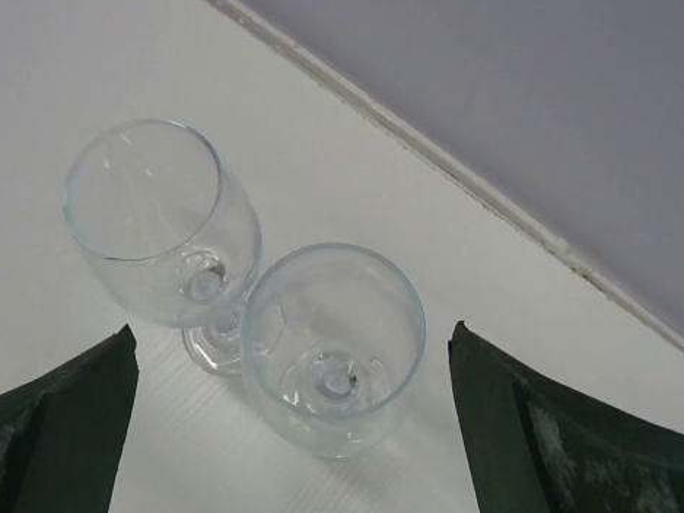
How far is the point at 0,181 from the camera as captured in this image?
444 mm

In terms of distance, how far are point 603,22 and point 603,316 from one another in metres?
0.207

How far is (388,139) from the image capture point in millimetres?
457

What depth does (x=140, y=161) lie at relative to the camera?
23.5 centimetres

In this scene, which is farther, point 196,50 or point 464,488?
point 196,50

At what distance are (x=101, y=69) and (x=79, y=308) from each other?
0.711 ft

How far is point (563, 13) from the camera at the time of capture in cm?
28.4

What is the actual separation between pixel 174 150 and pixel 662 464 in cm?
21.2

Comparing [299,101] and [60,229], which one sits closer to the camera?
[60,229]

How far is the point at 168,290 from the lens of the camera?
0.748ft

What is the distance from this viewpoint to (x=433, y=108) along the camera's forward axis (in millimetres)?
428

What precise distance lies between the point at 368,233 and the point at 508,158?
0.112 meters

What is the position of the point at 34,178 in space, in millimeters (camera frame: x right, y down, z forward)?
(-245, -62, 444)

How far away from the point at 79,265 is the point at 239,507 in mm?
210

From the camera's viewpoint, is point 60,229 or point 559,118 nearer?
point 559,118

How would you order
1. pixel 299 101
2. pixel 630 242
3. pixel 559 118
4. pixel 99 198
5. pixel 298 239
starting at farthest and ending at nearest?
pixel 299 101
pixel 298 239
pixel 630 242
pixel 559 118
pixel 99 198

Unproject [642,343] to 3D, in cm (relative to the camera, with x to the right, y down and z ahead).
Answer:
(20.4, 5.9, 39.4)

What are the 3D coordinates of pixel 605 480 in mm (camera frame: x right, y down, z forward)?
(32, 28, 71)

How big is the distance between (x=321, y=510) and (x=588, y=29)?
0.306m

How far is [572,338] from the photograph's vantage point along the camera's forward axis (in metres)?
0.395

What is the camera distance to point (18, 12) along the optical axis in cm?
51.4

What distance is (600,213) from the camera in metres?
0.376

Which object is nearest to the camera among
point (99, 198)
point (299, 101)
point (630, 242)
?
point (99, 198)
